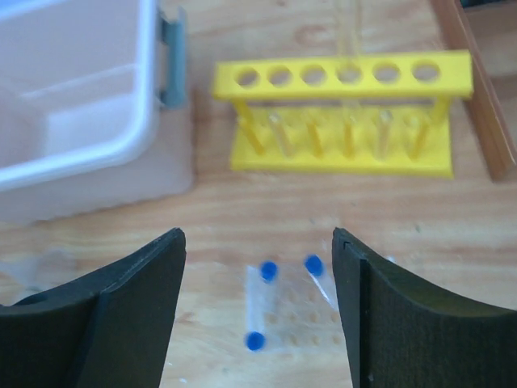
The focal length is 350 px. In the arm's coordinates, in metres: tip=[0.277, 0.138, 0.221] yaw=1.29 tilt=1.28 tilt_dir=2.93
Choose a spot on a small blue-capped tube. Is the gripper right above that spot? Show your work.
Small blue-capped tube: pixel (314, 264)
Where the gripper would land: (316, 295)
Gap right in the picture: about 0.008 m
Gap up in the picture: about 0.014 m
Picture right, in the arm's axes = (cos(yaw), sin(yaw)) = (cos(1.29), sin(1.29)) = (0.277, 0.961)
Picture up, in the arm's axes = (-sin(yaw), cos(yaw)) = (-0.961, 0.277)
Move = gap right * picture right + gap up * picture up = 0.008 * (0.277, 0.961) + 0.014 * (-0.961, 0.277) = (-0.011, 0.012) m
New position = tip + move = (0.277, 0.138) + (-0.011, 0.012) = (0.266, 0.150) m
Length of the move = sqrt((-0.011)^2 + 0.012^2) = 0.016 m
Lined up (within 0.02 m)? 0.016 < 0.02, so yes
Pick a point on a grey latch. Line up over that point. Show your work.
Grey latch: pixel (171, 34)
Where the gripper would land: (316, 295)
Gap right in the picture: about -0.107 m
Gap up in the picture: about 0.220 m
Picture right, in the arm's axes = (cos(yaw), sin(yaw)) = (cos(1.29), sin(1.29)) = (0.277, 0.961)
Picture up, in the arm's axes = (-sin(yaw), cos(yaw)) = (-0.961, 0.277)
Move = gap right * picture right + gap up * picture up = -0.107 * (0.277, 0.961) + 0.220 * (-0.961, 0.277) = (-0.241, -0.042) m
New position = tip + move = (0.277, 0.138) + (-0.241, -0.042) = (0.036, 0.096) m
Length of the move = sqrt((-0.241)^2 + (-0.042)^2) = 0.245 m
Lined up before the move (within 0.02 m)? 0.245 >= 0.02, so no
